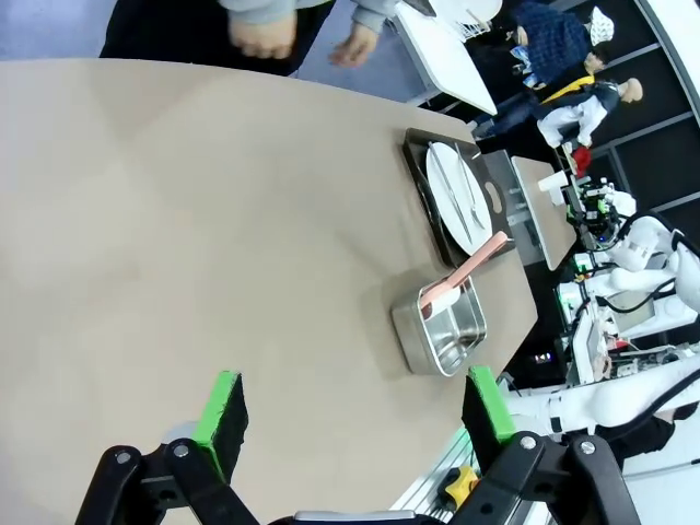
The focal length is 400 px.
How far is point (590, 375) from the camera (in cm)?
187.5
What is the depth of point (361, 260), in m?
0.53
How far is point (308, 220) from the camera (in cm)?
48.0
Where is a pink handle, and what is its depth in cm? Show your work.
Pixel: (489, 248)
Endpoints: (420, 307), (507, 235)
Size in pixels = sqrt((507 - 420)^2 + (307 - 235)^2) = 113 px
Actual size: about 15.2 cm
Distance from the camera = focal length * actual size / size in pixels = 400 * 15.2 / 113 = 53.8 cm
